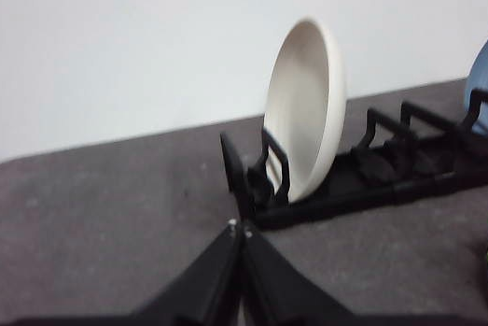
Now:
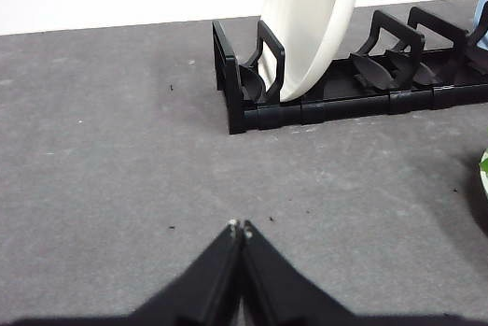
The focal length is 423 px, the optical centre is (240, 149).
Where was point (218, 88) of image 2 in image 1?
[230, 190]
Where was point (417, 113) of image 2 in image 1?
[423, 201]
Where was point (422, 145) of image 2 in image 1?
[431, 235]
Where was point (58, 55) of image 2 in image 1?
[80, 171]
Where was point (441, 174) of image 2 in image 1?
[453, 265]
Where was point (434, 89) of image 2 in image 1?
[435, 177]
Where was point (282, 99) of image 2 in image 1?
[290, 200]
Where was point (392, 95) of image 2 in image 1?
[395, 187]
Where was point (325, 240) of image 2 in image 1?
out of view
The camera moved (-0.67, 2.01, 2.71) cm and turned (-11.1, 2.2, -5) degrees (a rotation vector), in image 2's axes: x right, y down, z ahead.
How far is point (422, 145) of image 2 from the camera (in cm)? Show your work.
Same point in image 1: (431, 235)
Lens distortion: small
Corrected for the turn = (431, 235) rotated by (11.1, -2.2, 5) degrees = (403, 166)
Shift in y = 166 - 145 = 21 px
Pixels from centre = 166 - 149 = 17 px
Depth = (focal length * move down - pixels from centre * move ahead) / shift = (423 * 2.01 - 17 * 2.71) / 21 = (850.23 - 46.07) / 21 = 804.16 / 21 = 38.3 cm
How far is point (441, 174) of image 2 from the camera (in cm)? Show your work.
Same point in image 1: (453, 265)
Lens distortion: small
Corrected for the turn = (453, 265) rotated by (11.1, -2.2, 5) degrees = (419, 195)
Shift in x = 419 - 441 = -22 px
Pixels from centre = 419 - 240 = 179 px
Depth = (focal length * move right - pixels from centre * move ahead) / shift = (423 * (-0.67) - 179 * 2.71) / (-22) = (-283.41 - 485.09) / (-22) = -768.5 / (-22) = 34.9 cm
